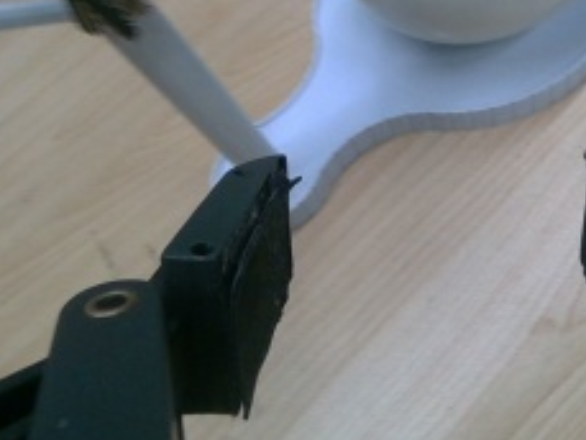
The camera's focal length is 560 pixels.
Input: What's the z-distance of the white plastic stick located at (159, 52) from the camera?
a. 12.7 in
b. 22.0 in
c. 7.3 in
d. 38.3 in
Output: c.
